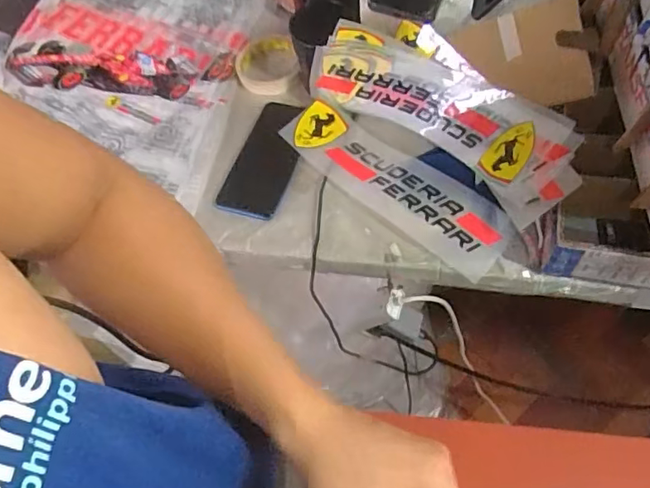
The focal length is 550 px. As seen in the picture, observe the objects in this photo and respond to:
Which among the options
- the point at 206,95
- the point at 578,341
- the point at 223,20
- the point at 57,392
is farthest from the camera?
the point at 578,341

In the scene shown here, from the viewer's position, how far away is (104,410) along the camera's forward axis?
0.752ft

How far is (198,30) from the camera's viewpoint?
84.4 centimetres

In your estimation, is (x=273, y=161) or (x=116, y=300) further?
(x=273, y=161)

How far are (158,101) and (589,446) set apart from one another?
68.1 centimetres

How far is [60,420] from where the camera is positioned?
0.207 metres

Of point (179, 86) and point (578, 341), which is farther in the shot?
point (578, 341)

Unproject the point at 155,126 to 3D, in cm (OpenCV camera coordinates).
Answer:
(-23.0, -16.1, 77.7)

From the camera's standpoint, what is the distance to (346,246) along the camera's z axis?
654 mm

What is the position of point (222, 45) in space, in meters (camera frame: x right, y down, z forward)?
(-0.147, -0.289, 0.810)

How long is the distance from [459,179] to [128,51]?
537 millimetres

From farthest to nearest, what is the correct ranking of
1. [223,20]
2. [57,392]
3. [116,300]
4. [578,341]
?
[578,341], [223,20], [116,300], [57,392]

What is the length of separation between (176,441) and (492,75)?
550 millimetres

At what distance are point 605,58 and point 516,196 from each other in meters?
0.209

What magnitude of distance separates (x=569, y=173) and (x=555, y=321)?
92.2cm

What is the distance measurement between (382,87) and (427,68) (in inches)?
2.51

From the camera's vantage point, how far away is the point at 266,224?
0.686 m

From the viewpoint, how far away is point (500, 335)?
53.73 inches

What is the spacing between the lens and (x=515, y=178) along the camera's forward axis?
594 mm

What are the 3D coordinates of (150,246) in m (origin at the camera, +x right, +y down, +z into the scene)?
(-0.108, 0.001, 0.356)

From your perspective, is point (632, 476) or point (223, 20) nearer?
point (632, 476)

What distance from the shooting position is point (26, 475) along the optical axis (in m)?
0.191

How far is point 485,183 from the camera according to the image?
2.049 ft
